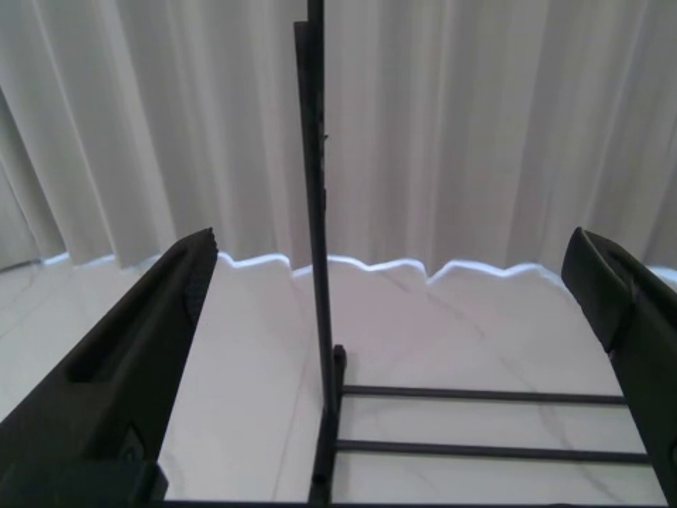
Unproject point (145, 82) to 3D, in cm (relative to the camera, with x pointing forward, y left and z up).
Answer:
(120.5, 49.9, 44.7)

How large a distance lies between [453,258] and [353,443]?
2.372 ft

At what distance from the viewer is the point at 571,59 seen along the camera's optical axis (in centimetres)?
109.2

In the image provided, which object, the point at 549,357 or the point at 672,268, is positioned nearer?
the point at 549,357

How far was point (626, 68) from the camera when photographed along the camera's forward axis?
1.060m

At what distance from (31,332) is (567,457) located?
51.46 inches

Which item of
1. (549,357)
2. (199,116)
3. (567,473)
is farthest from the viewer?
(199,116)

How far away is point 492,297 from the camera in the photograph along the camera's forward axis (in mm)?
1303

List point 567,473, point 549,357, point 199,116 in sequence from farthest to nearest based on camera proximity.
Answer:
point 199,116, point 549,357, point 567,473

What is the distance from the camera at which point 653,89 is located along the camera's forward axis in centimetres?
108.4

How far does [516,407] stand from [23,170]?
147.7 centimetres

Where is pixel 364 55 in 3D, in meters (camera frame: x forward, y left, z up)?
(1.143, -0.068, 0.496)

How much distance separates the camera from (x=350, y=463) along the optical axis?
0.859 meters

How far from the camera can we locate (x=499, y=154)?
1232 mm

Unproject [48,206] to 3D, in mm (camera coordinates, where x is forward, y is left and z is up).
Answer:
(1430, 890, 145)

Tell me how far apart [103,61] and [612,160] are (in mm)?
1352

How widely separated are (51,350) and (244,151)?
71.2cm

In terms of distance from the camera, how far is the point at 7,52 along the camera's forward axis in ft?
3.876

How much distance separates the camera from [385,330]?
119.5cm

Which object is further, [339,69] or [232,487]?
[339,69]

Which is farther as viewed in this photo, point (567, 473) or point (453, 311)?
point (453, 311)

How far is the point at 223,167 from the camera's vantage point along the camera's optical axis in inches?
52.66

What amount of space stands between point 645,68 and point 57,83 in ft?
4.884
